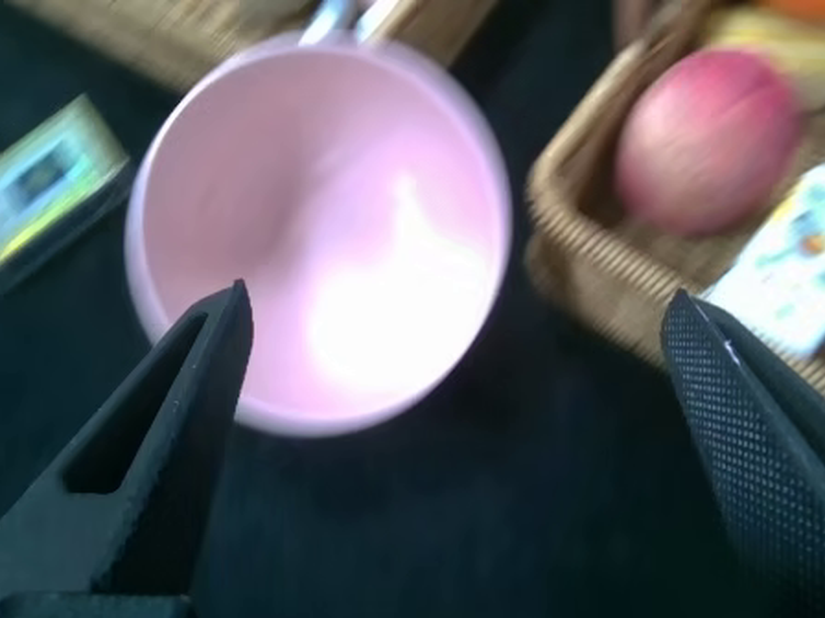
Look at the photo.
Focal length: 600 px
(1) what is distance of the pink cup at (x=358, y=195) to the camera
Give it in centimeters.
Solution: 25.5
